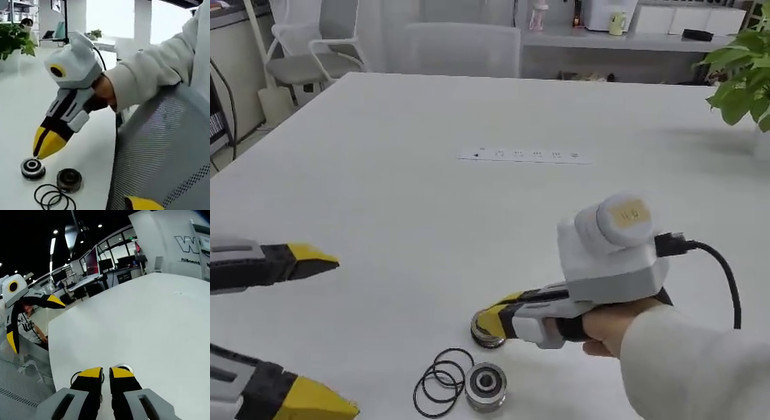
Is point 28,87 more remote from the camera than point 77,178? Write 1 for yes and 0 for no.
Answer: 1
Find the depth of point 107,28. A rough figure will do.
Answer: About 519 centimetres
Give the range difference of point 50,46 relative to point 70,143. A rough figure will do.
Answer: About 159 centimetres
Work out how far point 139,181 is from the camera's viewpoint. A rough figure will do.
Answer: About 25 centimetres
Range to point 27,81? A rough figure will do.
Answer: About 66 centimetres
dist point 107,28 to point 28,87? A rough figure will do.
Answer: About 526 centimetres
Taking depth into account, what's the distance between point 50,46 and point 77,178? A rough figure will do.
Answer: About 201 centimetres
